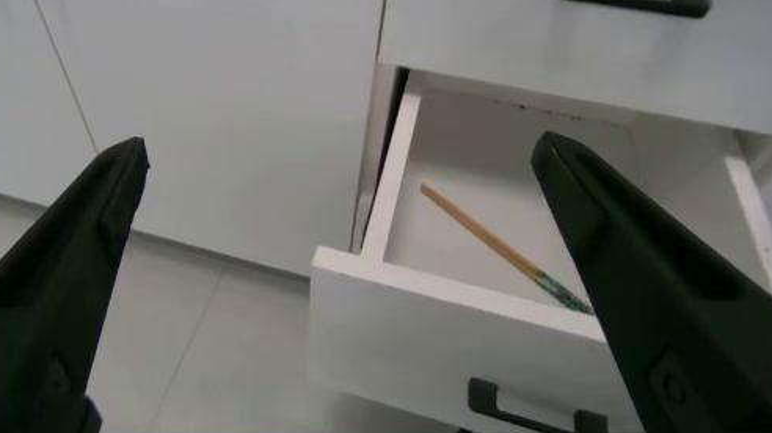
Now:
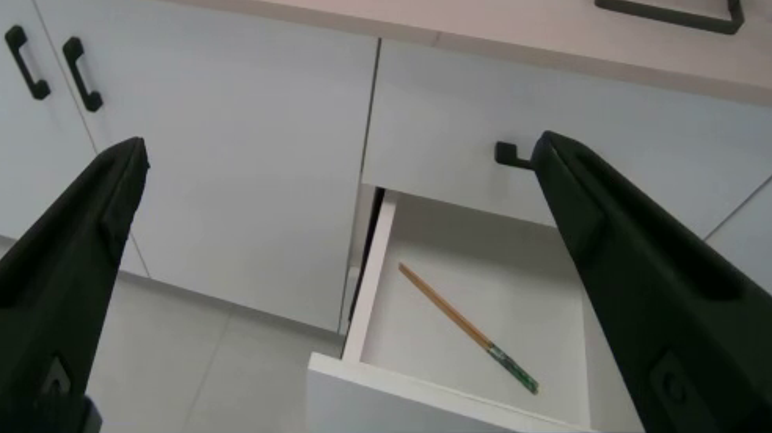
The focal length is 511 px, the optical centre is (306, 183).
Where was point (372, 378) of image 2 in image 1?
[401, 279]
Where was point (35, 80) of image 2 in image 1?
out of view
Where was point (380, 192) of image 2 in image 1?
[402, 75]
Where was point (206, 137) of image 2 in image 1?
[183, 8]
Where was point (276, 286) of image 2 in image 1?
[274, 225]
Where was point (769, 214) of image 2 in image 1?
out of view
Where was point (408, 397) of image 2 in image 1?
[453, 302]
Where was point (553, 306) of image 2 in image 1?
hidden
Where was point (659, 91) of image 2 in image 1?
out of view
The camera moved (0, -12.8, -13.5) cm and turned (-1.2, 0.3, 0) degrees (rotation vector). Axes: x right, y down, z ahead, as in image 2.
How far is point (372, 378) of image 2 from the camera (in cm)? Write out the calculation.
In image 1: (401, 279)
Lens distortion: small
Without the rotation = (401, 279) rotated by (1.2, -0.3, 0) degrees = (398, 268)
Shift in y = 268 - 378 = -110 px
Pixels from centre = 268 - 183 = 85 px
Depth = (focal length * move down - pixels from centre * move ahead) / shift = (511 * (-12.8) - 85 * (-13.5)) / (-110) = (-6540.8 - (-1147.5)) / (-110) = -5393.3 / (-110) = 49.0 cm
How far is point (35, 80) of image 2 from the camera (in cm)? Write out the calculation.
In image 1: out of view, so can't triangulate
Depth: about 65.3 cm
